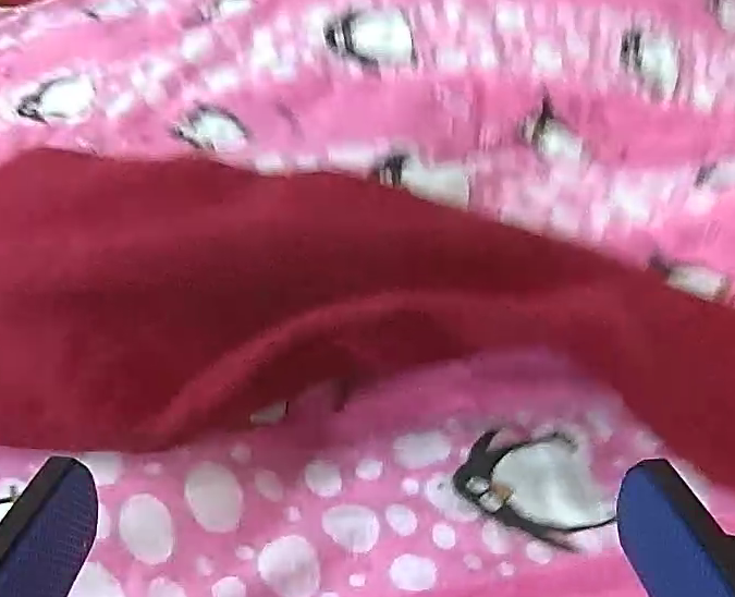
point column 648, row 334 depth (from camera) ... 223 millimeters
point column 583, row 334 observed depth ... 224 millimeters
closer one (point column 242, row 361, point column 241, row 68) ... point column 242, row 361
